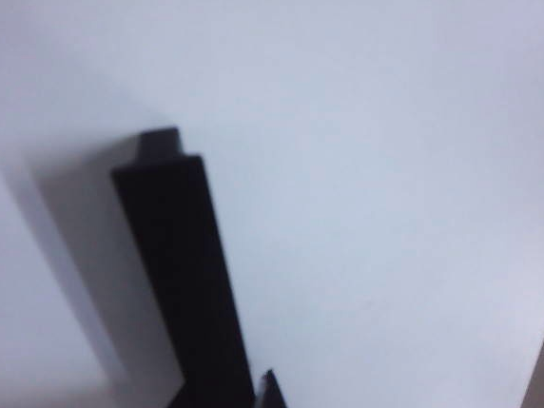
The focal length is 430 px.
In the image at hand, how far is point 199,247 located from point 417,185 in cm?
5.1

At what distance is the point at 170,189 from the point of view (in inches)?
2.49

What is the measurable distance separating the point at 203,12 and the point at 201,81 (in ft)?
0.035

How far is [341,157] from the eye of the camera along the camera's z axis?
0.285 ft

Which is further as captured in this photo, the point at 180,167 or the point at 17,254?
the point at 17,254

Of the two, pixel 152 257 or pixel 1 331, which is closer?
pixel 152 257

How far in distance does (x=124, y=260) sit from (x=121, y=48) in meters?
0.044

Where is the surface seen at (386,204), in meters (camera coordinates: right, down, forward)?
(0.025, 0.000, 0.094)

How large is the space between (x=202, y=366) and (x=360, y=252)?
0.141 ft

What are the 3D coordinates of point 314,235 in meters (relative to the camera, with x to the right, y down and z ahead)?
(0.009, 0.007, 0.094)

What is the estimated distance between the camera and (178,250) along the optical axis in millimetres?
68

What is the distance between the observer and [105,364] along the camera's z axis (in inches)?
4.08

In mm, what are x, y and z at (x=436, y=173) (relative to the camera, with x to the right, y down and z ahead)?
(35, -7, 94)

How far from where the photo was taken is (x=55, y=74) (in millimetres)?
72

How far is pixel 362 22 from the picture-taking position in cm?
7.7

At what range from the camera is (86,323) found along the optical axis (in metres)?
0.098

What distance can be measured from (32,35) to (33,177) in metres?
0.025

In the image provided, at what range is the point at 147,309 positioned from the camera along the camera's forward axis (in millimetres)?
100

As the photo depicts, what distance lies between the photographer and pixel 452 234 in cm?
10.2

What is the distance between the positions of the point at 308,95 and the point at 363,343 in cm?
6.8
